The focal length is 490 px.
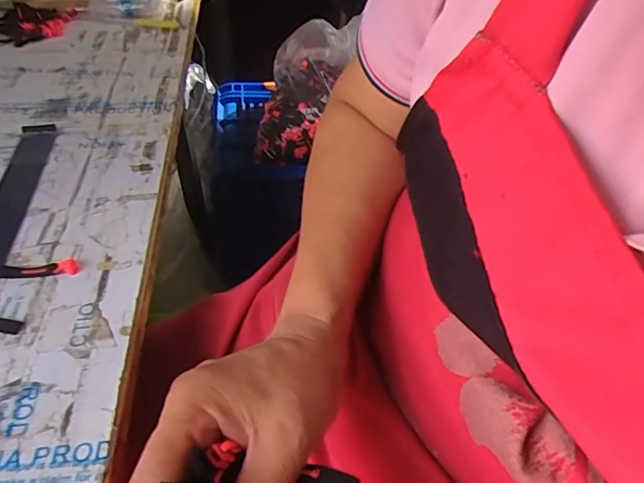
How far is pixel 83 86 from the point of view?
2.151 ft

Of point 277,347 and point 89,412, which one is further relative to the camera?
point 89,412

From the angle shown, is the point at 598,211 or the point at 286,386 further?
the point at 286,386

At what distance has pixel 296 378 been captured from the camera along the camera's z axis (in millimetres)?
227

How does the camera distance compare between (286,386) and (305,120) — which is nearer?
(286,386)

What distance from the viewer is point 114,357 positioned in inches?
14.74

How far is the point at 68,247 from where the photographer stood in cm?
45.4

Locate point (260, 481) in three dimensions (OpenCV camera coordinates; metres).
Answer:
(-0.026, 0.100, 0.203)

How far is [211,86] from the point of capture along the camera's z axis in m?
1.023

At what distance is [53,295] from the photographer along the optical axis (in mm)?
415

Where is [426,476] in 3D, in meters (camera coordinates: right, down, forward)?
(0.057, 0.128, 0.265)

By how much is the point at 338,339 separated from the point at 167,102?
495 millimetres

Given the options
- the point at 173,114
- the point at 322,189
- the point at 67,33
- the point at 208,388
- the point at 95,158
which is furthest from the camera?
the point at 67,33

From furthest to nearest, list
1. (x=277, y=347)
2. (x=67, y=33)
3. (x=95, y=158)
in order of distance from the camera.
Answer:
(x=67, y=33), (x=95, y=158), (x=277, y=347)

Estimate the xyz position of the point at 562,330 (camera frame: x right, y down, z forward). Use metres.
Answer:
(0.083, 0.031, 0.167)

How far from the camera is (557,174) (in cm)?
17.4

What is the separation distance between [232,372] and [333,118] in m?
0.226

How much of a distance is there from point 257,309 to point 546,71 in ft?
1.090

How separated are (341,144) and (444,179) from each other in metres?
0.157

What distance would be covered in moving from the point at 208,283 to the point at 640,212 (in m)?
0.817

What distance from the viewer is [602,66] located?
163mm

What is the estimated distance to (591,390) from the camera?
160 millimetres

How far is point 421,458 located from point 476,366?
75 mm
